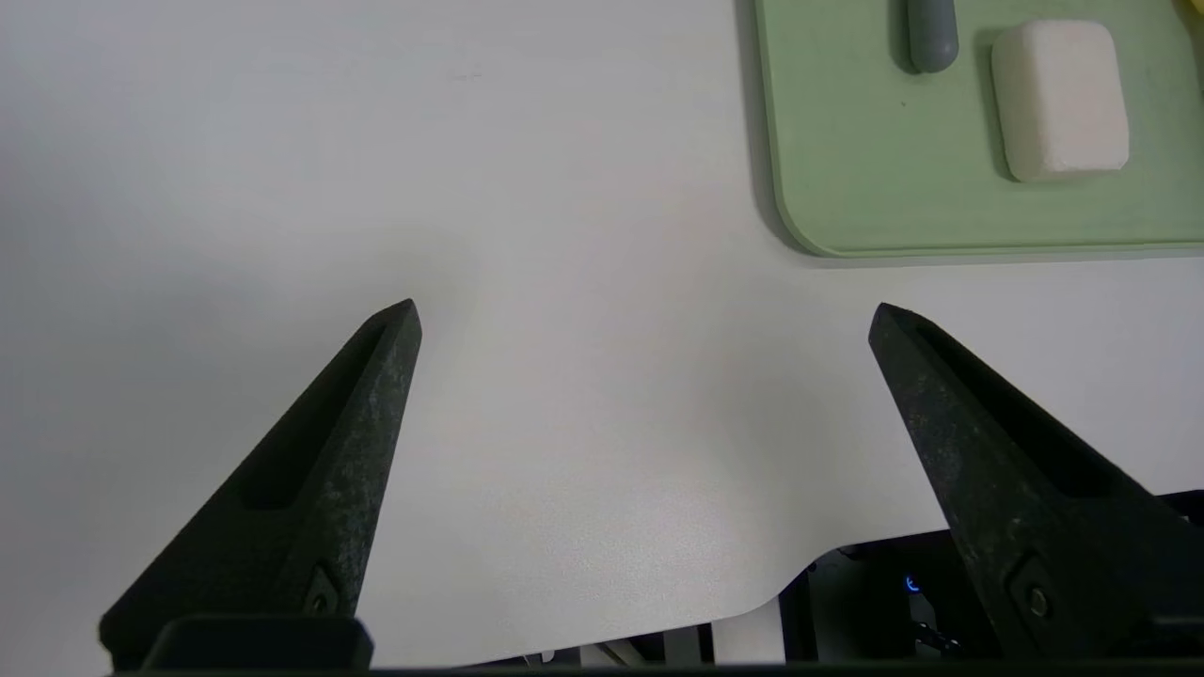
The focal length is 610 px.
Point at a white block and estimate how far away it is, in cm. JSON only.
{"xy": [1055, 71], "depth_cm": 31.8}
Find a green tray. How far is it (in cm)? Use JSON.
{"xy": [896, 186], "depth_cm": 32.1}
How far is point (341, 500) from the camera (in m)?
0.083
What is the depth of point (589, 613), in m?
0.267
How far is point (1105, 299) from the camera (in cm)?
34.8
